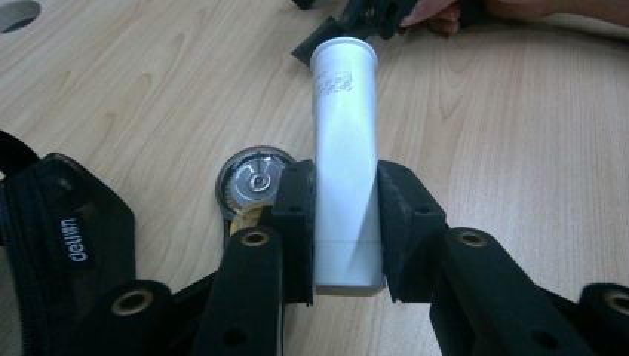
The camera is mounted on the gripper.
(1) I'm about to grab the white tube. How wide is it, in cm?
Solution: 2.0 centimeters
